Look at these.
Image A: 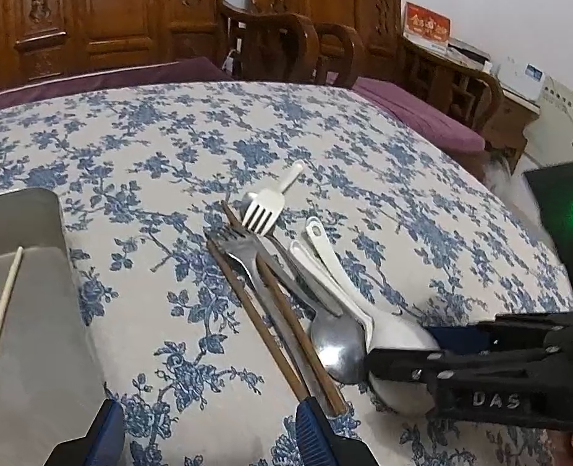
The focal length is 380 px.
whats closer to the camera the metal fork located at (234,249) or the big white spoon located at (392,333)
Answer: big white spoon
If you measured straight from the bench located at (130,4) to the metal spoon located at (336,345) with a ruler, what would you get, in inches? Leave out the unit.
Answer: 48
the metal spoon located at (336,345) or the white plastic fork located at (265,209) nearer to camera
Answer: metal spoon
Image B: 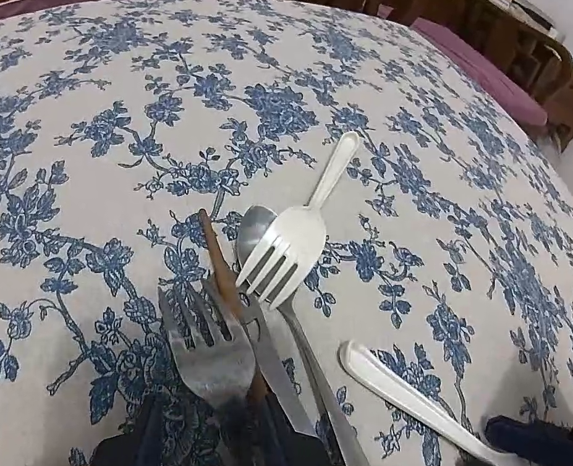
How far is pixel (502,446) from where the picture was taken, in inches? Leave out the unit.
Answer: 5
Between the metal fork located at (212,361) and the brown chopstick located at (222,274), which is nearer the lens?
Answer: metal fork
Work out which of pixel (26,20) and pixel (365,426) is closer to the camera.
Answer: pixel (365,426)
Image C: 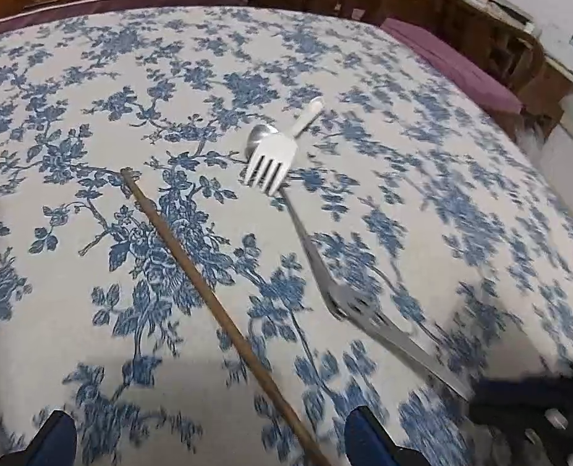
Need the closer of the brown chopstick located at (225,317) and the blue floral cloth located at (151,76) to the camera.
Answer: brown chopstick
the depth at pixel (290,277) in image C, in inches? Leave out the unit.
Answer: 8
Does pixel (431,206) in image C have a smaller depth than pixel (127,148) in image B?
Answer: No.
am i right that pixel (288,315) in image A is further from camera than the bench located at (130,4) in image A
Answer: No.
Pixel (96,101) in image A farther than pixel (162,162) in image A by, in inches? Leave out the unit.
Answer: 5
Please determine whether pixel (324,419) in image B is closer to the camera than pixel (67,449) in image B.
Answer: No.
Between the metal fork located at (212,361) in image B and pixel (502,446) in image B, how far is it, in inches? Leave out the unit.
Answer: 5
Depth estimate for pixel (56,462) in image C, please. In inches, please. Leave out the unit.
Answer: 3
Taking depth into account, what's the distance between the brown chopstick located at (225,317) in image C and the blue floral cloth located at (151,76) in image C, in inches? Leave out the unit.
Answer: 10
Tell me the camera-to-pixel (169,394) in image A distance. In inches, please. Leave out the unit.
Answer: 7
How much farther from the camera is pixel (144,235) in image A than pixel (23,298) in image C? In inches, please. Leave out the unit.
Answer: 5
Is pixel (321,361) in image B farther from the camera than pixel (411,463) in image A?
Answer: No.
